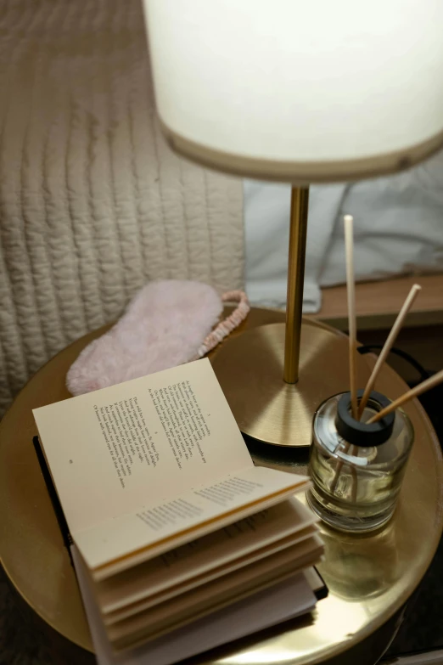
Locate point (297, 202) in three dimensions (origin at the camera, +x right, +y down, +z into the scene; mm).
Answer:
(66, -113, 528)

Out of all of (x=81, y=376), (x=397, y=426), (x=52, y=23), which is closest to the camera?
(x=397, y=426)

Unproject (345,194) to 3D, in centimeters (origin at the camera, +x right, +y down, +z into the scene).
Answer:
(19, -21, 91)

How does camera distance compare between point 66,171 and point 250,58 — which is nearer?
point 250,58

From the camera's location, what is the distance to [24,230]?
85 centimetres

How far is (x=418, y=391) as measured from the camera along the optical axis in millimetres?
457

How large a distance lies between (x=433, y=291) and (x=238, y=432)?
1.87 feet

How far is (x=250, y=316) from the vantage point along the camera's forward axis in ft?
2.63

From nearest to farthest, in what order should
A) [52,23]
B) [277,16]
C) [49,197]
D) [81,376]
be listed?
[277,16] < [81,376] < [49,197] < [52,23]

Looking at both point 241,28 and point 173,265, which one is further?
point 173,265

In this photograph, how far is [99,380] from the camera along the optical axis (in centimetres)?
69

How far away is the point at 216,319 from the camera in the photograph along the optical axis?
0.77m

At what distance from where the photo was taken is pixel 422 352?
1133mm

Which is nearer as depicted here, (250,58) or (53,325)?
(250,58)

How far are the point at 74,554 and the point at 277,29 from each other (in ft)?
1.42

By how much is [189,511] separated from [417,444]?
288mm

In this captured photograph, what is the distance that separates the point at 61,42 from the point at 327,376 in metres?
0.83

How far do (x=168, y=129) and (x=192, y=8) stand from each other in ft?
0.30

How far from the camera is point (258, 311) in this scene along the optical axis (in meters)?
0.81

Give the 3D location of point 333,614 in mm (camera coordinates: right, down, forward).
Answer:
(93, 234, 505)

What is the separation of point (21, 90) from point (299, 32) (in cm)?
76

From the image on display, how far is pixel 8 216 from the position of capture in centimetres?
84

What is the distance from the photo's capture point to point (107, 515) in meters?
0.52
